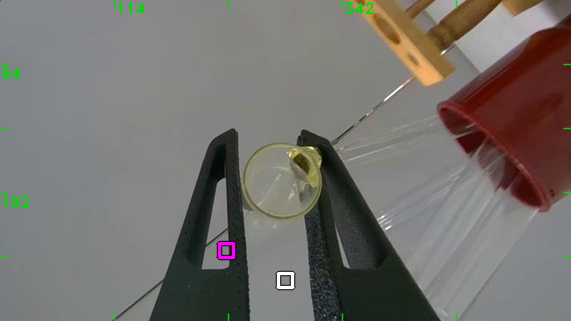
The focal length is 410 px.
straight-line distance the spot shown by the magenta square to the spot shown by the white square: 7.7 cm
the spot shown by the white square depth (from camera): 47.9 cm
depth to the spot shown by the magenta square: 47.5 cm
